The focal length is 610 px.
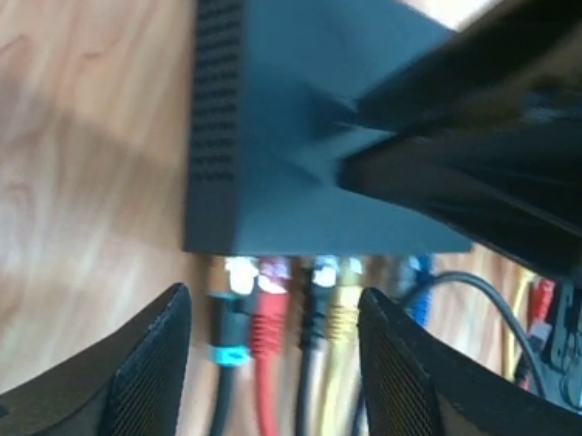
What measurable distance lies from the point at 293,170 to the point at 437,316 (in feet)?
0.533

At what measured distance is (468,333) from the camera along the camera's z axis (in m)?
0.350

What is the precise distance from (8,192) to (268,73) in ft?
0.266

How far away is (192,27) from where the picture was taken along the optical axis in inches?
7.51

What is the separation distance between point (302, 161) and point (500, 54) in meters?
0.067

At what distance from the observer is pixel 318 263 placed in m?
0.219

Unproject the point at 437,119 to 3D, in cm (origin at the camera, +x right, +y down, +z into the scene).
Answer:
(4.0, -2.7, 16.6)

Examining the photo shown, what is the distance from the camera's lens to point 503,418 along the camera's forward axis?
0.239 feet

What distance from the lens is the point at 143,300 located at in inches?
7.10

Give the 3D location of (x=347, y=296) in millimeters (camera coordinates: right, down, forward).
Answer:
(21, 30, 230)

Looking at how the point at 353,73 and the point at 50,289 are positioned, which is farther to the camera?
the point at 353,73

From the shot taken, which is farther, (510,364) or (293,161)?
(510,364)

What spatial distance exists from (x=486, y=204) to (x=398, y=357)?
0.095 metres

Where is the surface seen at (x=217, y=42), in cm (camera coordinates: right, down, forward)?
(-2.2, -5.3, 18.3)

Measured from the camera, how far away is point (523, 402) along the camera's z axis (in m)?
0.080

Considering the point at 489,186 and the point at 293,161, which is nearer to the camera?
the point at 489,186

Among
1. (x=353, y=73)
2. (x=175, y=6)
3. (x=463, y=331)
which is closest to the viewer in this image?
(x=175, y=6)

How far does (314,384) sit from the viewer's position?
0.799 ft

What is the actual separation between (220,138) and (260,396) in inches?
3.42

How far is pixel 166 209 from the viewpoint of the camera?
18.6 cm

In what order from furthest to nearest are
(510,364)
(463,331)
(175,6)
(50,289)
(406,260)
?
(510,364) → (463,331) → (406,260) → (175,6) → (50,289)

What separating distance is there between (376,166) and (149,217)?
7.1 cm

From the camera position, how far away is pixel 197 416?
7.79 inches
